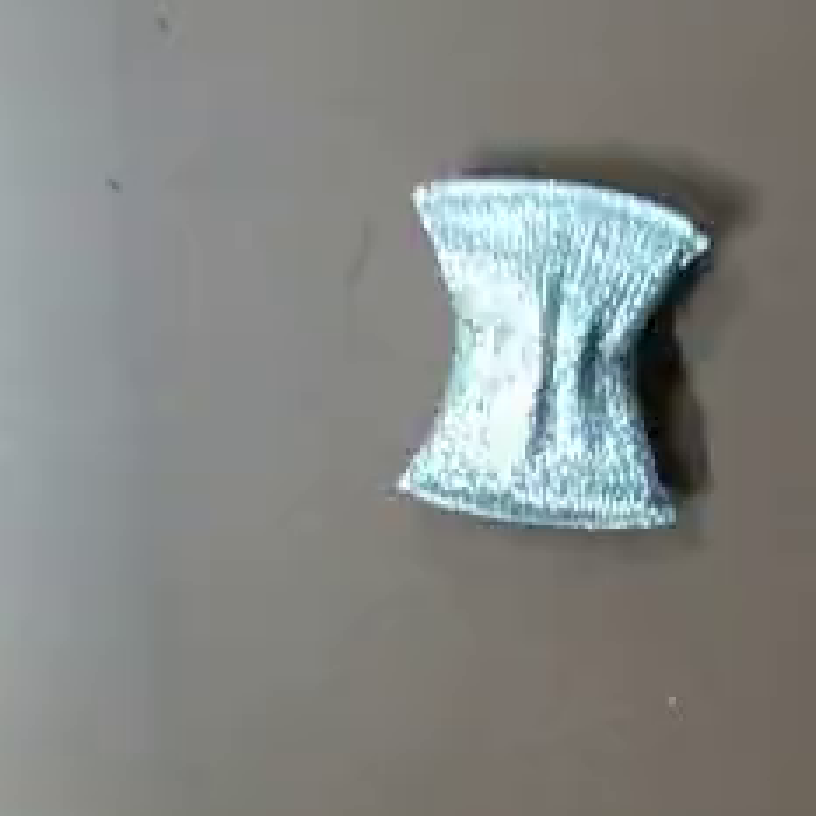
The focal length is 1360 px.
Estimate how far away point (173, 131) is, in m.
0.450
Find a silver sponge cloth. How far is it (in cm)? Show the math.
Pixel: (551, 358)
Opposite edges: (533, 522), (567, 180)
Size in the image = √((567 − 533)² + (522 − 180)²) = 344 px
True size ≈ 11.8 cm
Depth = focal length × true size ÷ size in the image = 1360 × 11.8 ÷ 344 = 46.7 cm
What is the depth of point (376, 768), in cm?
51.5
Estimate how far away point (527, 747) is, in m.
0.511
